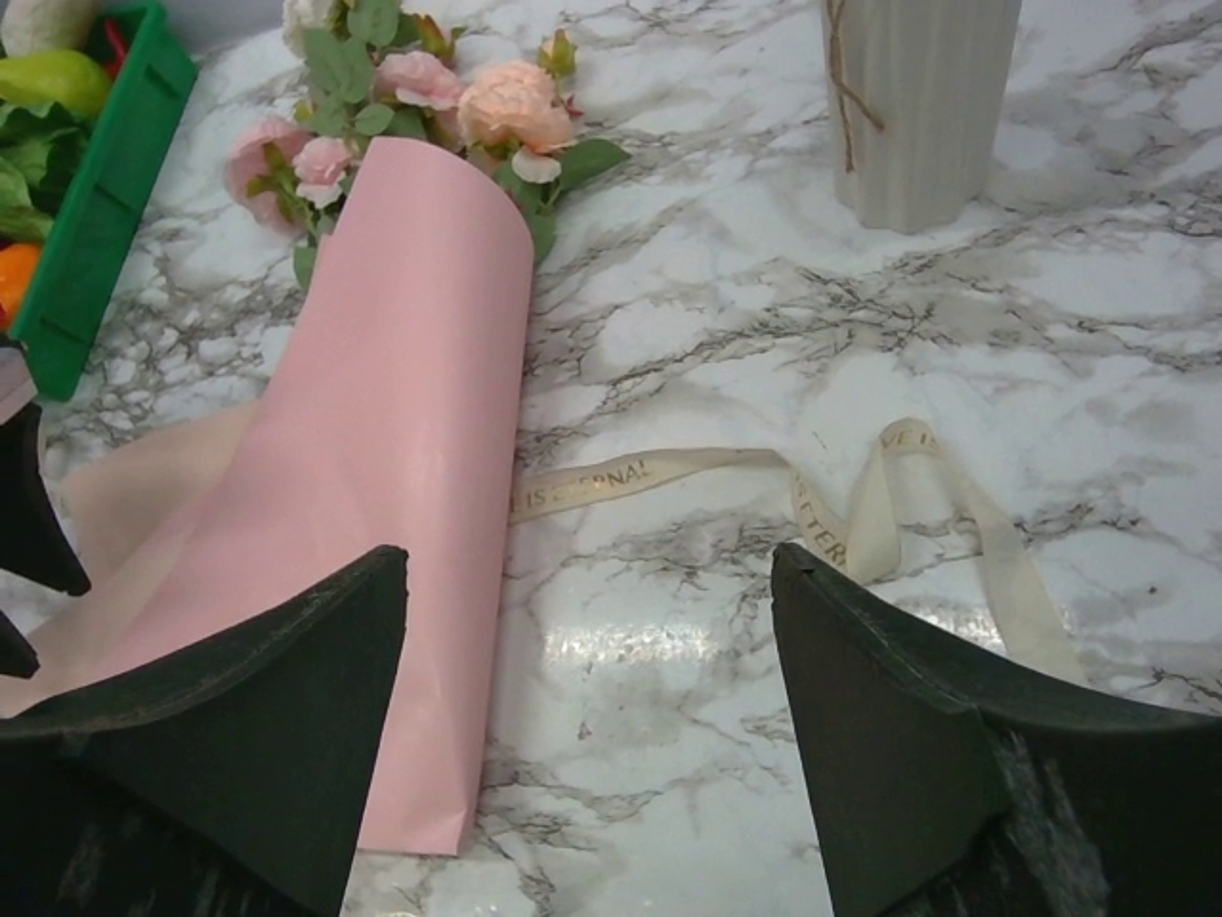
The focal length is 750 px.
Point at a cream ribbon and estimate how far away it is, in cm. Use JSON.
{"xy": [860, 545], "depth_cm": 35.3}
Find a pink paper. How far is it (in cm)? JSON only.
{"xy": [384, 425], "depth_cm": 39.9}
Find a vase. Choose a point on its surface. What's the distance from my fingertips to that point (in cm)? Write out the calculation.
Where the fingertips would meet: pixel (585, 562), depth ≈ 14.9 cm
Vase: pixel (919, 67), depth ≈ 31.3 cm
Ahead = object depth - fingertip depth = 31.3 - 14.9 = 16.4 cm
Right of the fingertips ≈ 13.4 cm
Down from the fingertips ≈ -18.6 cm
Distance = √(ahead² + right² + down²) = √(16.4² + 13.4² + (-18.6)²) = 28.2 cm
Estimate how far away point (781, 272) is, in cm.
43.1
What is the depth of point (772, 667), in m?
0.36
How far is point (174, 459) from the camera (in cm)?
52.7
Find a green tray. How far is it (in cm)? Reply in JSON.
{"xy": [83, 258], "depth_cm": 58.5}
